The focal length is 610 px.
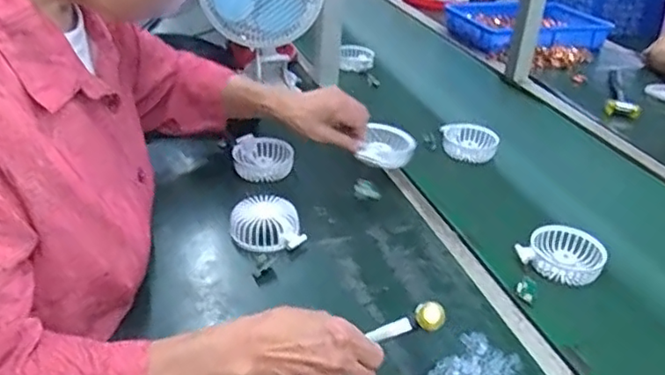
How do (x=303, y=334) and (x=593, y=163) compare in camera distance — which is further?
(x=593, y=163)

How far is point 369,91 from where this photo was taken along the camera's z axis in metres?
1.25

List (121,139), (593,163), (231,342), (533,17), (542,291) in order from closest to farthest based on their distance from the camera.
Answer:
(231,342), (121,139), (542,291), (593,163), (533,17)

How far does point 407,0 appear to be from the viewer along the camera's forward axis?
68.82 inches

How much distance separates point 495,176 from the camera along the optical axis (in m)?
0.97

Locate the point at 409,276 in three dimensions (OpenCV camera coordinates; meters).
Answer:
(0.092, 0.106, 0.721)

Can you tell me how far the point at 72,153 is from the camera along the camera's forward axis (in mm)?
546

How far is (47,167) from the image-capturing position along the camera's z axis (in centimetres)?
50.1

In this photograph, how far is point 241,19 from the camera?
3.443ft

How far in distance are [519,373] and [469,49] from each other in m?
1.02

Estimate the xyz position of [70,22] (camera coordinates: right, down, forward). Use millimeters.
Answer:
(-249, -157, 576)

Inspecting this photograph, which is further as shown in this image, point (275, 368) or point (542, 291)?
point (542, 291)

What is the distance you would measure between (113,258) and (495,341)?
15.54 inches

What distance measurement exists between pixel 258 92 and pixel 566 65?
2.617ft

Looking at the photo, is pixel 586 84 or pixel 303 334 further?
pixel 586 84

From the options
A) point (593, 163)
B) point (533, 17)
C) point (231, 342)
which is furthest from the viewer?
point (533, 17)

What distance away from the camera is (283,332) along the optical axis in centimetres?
51.4

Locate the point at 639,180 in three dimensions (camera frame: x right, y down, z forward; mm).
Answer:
(499, -11, 984)

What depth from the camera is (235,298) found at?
68.7 centimetres

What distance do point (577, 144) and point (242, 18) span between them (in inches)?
25.07

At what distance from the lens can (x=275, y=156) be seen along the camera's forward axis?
911 mm

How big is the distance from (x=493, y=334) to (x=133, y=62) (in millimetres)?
567

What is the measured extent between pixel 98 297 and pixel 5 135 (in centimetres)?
18.8
